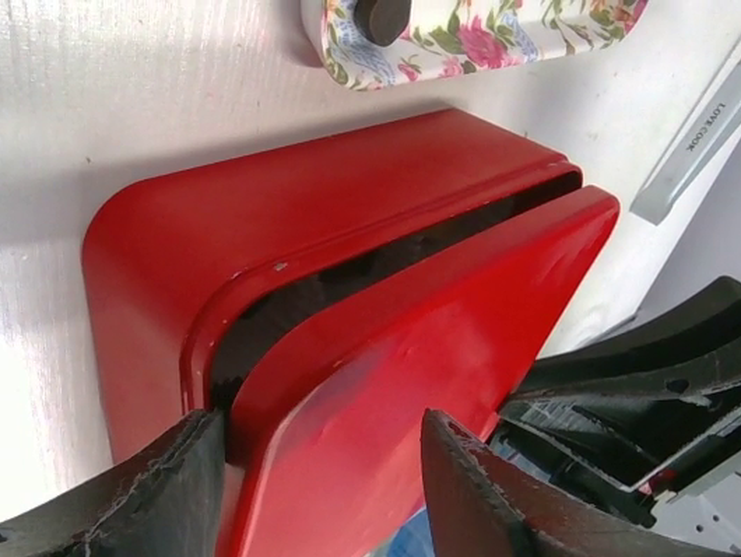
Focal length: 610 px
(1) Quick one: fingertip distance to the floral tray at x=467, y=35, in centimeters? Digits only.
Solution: 16.2
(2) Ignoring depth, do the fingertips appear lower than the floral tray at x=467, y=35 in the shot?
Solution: yes
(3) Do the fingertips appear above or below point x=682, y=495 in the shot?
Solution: above
